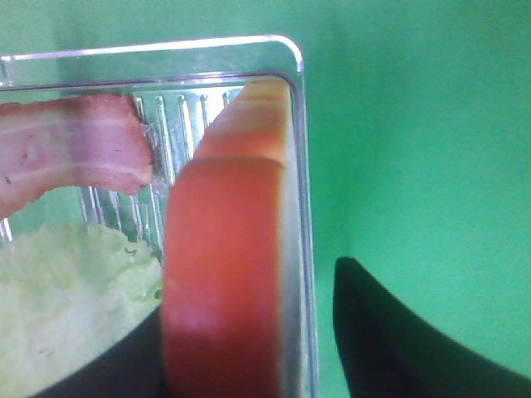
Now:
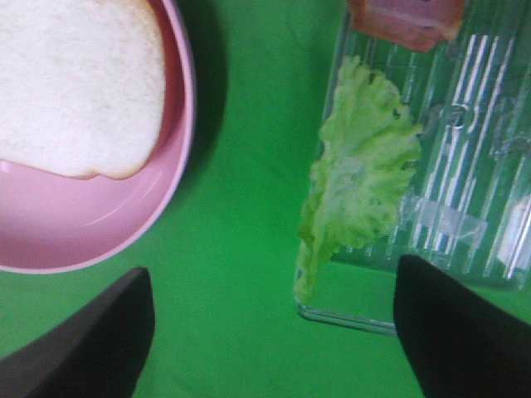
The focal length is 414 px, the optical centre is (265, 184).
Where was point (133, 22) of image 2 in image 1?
out of view
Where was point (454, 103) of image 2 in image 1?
hidden
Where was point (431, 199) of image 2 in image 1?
hidden
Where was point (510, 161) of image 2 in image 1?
hidden
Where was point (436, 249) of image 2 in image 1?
hidden
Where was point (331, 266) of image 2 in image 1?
hidden
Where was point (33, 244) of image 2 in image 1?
out of view
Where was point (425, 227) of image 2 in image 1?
hidden
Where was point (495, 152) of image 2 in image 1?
hidden
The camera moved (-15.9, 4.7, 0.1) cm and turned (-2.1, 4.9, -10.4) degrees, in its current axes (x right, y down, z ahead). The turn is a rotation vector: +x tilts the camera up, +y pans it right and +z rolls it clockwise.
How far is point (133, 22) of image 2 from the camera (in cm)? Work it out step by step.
Match in image 1: out of view, so can't triangulate
Depth ≈ 20.2 cm
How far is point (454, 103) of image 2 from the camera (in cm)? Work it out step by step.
Match in image 1: hidden, so can't triangulate
Depth ≈ 21.9 cm
